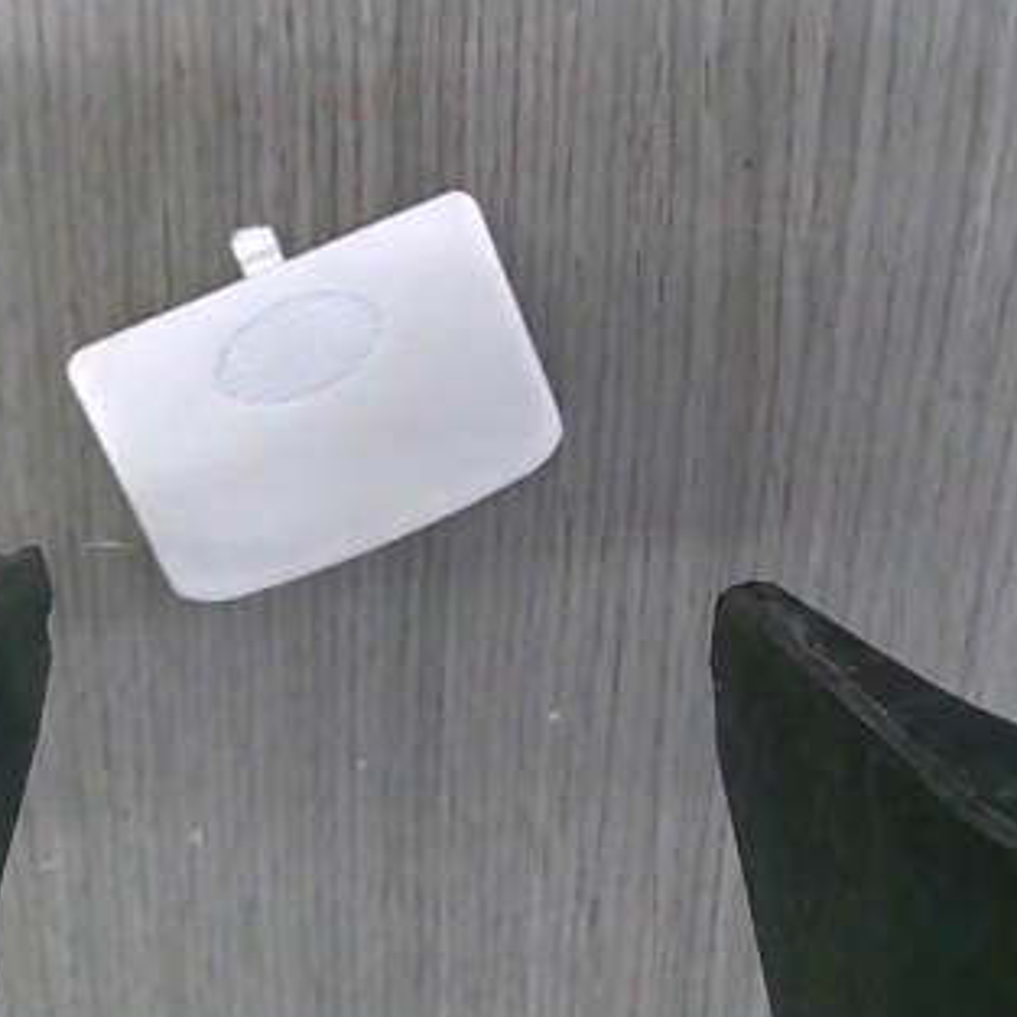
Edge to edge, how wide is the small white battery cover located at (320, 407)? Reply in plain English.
In reality, the small white battery cover located at (320, 407) is 4.8 centimetres wide.
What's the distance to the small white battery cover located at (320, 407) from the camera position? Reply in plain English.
The scene depth at the small white battery cover located at (320, 407) is 15.6 centimetres.
